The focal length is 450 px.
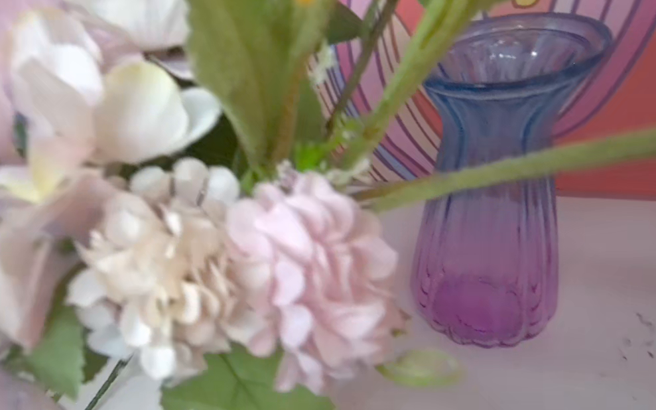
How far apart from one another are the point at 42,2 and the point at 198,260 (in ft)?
0.211

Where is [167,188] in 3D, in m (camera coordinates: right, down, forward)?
(-0.032, -0.003, 0.084)

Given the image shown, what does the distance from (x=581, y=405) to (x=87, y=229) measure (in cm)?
39.1

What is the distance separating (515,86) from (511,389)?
21.8 centimetres

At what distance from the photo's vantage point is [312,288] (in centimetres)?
7.9

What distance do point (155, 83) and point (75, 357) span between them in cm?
5.7

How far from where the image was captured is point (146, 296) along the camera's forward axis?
7.0cm

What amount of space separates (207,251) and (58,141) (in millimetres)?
33

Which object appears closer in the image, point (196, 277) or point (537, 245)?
point (196, 277)

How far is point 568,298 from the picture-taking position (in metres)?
0.450

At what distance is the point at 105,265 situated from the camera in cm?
7.0

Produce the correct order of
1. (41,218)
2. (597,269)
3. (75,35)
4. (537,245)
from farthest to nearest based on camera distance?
1. (597,269)
2. (537,245)
3. (75,35)
4. (41,218)

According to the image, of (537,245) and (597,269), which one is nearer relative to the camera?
(537,245)

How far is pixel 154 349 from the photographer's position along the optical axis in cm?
7.1

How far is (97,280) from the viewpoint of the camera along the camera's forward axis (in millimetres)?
70

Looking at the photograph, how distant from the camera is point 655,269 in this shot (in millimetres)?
468

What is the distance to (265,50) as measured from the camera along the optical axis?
0.091 m

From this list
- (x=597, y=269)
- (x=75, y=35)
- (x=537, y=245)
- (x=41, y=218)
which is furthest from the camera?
(x=597, y=269)

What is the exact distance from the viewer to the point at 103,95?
0.084m

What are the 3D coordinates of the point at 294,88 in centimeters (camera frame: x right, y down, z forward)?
(-0.8, -2.3, 9.7)

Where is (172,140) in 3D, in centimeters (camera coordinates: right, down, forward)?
(-3.4, -1.3, 9.2)
